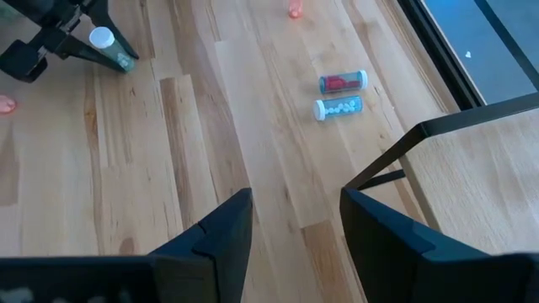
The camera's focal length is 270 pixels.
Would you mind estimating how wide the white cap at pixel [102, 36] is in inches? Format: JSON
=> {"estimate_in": 1.1}
